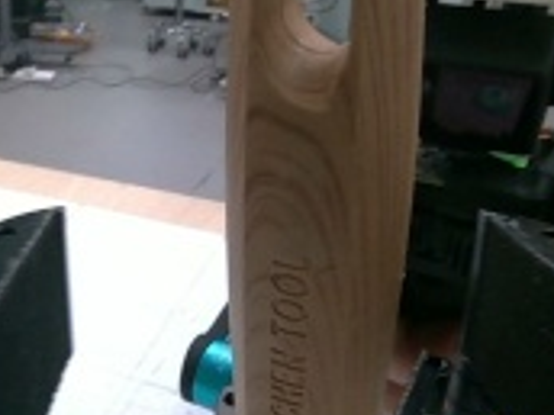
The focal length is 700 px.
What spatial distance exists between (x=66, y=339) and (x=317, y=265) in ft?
0.15

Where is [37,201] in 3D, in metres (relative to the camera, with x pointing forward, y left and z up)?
(0.576, 0.204, 0.005)

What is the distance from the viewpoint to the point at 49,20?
4.04m

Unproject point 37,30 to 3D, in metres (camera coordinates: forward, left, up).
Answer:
(3.669, 1.295, 0.954)

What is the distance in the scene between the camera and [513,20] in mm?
166

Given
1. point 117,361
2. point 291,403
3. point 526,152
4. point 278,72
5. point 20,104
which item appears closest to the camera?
point 278,72

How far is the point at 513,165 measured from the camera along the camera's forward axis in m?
0.19

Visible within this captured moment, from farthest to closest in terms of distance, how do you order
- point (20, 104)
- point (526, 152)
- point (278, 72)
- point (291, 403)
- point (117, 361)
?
point (20, 104)
point (117, 361)
point (526, 152)
point (291, 403)
point (278, 72)

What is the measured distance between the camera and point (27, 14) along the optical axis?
11.909 ft

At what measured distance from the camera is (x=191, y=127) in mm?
2874

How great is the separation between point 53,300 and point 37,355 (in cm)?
1.1

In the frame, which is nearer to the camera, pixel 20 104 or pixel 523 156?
pixel 523 156

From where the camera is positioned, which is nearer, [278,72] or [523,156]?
[278,72]

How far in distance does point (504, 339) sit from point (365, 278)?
0.89 inches

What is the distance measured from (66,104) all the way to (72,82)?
363 millimetres

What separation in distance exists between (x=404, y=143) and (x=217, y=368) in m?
0.09

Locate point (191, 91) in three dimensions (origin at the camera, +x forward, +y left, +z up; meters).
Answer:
(3.377, 0.420, 0.559)

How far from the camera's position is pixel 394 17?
78 mm

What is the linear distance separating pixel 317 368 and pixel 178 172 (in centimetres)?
235.0

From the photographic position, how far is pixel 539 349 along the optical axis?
0.09 metres

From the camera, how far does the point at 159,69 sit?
3.70 metres

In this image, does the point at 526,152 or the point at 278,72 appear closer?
the point at 278,72

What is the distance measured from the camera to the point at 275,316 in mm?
94
